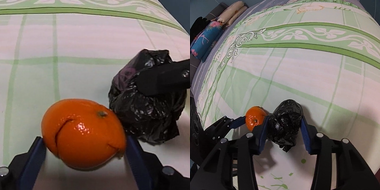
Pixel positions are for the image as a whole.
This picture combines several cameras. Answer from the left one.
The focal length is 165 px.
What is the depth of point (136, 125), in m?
0.115
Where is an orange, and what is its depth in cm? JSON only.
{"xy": [83, 133], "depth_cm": 9.8}
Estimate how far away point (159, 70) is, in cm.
10.2
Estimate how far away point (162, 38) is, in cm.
21.7
